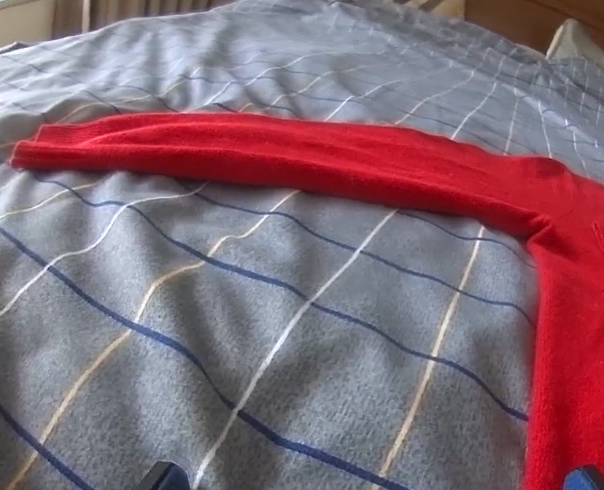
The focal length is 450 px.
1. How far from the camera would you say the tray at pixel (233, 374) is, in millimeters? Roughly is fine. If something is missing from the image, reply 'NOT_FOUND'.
NOT_FOUND
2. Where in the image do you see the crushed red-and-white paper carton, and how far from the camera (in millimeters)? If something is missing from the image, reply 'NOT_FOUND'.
NOT_FOUND
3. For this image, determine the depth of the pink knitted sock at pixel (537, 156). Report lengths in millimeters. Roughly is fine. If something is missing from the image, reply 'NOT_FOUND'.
NOT_FOUND
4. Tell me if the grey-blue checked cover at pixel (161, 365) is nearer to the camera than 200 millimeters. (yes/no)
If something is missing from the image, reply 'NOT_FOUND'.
Yes.
